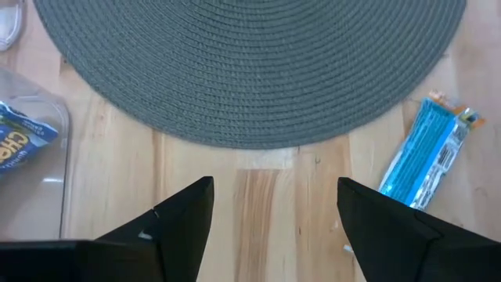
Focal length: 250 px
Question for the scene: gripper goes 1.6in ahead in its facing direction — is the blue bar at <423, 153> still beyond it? Yes.
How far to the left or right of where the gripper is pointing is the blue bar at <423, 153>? Right: 11.1cm.
